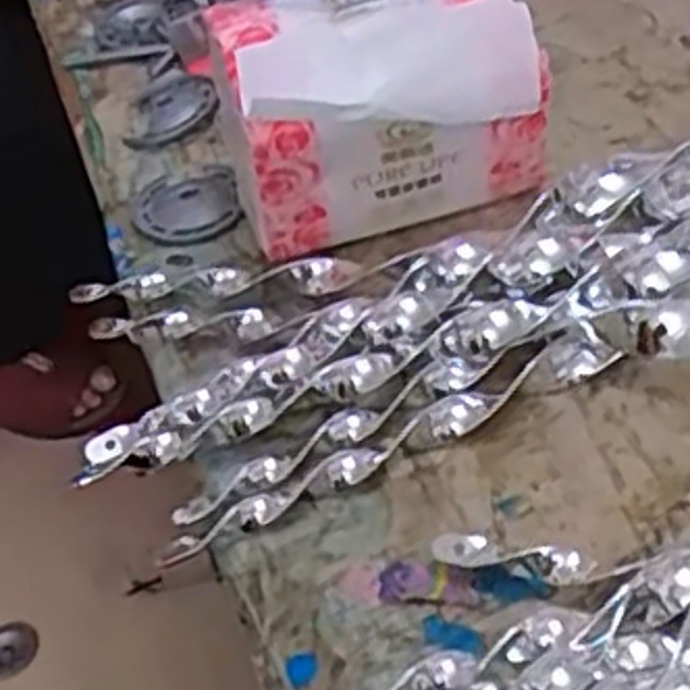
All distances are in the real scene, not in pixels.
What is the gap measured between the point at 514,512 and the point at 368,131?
17.0 cm

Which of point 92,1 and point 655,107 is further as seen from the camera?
point 92,1

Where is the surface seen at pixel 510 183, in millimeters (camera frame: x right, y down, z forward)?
(76, -74, 538)

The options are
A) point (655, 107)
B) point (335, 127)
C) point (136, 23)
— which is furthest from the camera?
point (136, 23)

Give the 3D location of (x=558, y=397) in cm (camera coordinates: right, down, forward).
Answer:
(8.2, 2.1, 45.4)

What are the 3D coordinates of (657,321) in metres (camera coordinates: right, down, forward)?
(0.114, -0.009, 0.426)

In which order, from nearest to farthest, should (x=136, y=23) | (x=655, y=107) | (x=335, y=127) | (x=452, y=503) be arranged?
(x=452, y=503) → (x=335, y=127) → (x=655, y=107) → (x=136, y=23)

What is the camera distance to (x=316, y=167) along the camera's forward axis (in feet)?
1.627

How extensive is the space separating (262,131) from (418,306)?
9.4 centimetres

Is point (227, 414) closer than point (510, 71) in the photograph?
Yes

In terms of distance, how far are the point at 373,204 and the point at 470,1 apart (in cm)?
10.1

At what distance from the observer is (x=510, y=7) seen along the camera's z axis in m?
0.505

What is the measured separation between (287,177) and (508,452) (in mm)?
150

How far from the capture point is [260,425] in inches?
17.71

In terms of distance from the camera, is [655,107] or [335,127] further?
[655,107]

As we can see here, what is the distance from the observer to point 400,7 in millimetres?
508

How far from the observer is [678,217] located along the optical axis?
46.9 centimetres

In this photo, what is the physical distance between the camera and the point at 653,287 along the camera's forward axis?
44.6cm

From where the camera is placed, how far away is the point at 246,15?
20.31 inches

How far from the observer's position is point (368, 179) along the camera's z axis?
0.511m

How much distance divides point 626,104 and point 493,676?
0.337m

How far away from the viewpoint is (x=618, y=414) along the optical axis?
44.7 cm

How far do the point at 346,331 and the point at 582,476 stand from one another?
4.22 inches
